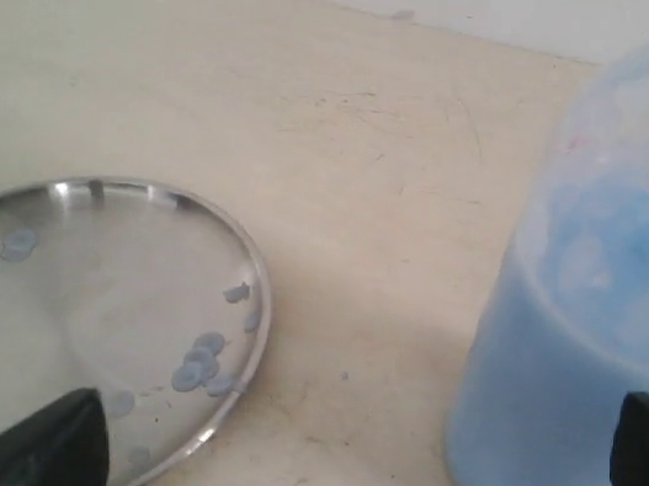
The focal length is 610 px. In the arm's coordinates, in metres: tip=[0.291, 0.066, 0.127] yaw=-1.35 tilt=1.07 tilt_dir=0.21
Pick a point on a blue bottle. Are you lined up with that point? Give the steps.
Blue bottle: at (620, 334)
Going straight down, the gripper lands: below the picture
Gap right in the picture ≈ 0.058 m
Gap up in the picture ≈ 0.028 m
Picture right, in the arm's axes = (cos(yaw), sin(yaw)) = (cos(-1.35), sin(-1.35)) = (0.219, -0.976)
Picture up, in the arm's axes = (-sin(yaw), cos(yaw)) = (0.976, 0.219)
Move = gap right × picture right + gap up × picture up = 0.058 × (0.219, -0.976) + 0.028 × (0.976, 0.219) = (0.040, -0.050) m
New position = tip + move = (0.291, 0.066) + (0.040, -0.050) = (0.331, 0.016) m
Length of the move = √(0.040² + (-0.050)²) = 0.064 m
Lined up (within 0.02 m)? 0.064 ≥ 0.02, so no
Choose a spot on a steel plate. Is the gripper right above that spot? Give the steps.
Steel plate: at (116, 319)
Going straight down, the gripper lands: below the picture
Gap right in the picture ≈ -0.119 m
Gap up in the picture ≈ 0.126 m
Picture right, in the arm's axes = (cos(yaw), sin(yaw)) = (cos(-1.35), sin(-1.35)) = (0.219, -0.976)
Picture up, in the arm's axes = (-sin(yaw), cos(yaw)) = (0.976, 0.219)
Move = gap right × picture right + gap up × picture up = -0.119 × (0.219, -0.976) + 0.126 × (0.976, 0.219) = (0.097, 0.144) m
New position = tip + move = (0.291, 0.066) + (0.097, 0.144) = (0.388, 0.210) m
Length of the move = √(0.097² + 0.144²) = 0.174 m
Lined up (within 0.02 m)? 0.174 ≥ 0.02, so no
